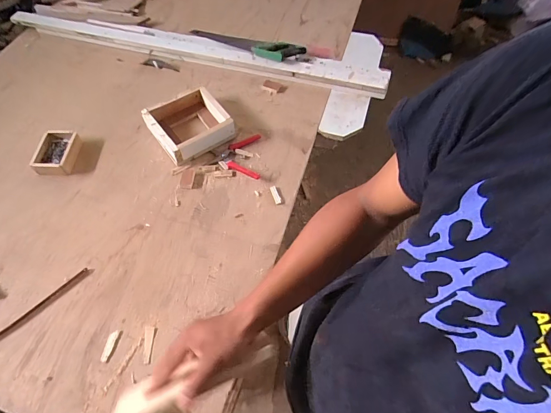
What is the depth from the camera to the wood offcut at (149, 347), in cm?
68.9
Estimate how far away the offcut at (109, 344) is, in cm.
68.7
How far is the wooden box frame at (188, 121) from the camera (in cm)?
94.7
